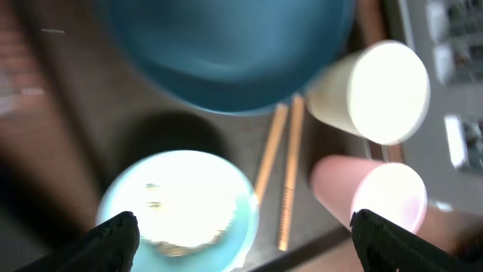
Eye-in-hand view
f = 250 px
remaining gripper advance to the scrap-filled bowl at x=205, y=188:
0.116 m
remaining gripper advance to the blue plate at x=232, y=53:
0.175 m
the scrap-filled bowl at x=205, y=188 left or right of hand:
Left
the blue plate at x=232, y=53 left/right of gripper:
Left
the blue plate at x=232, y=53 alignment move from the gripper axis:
0.010 m left / 0.041 m up
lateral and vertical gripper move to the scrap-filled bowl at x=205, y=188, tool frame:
0.035 m left / 0.074 m down
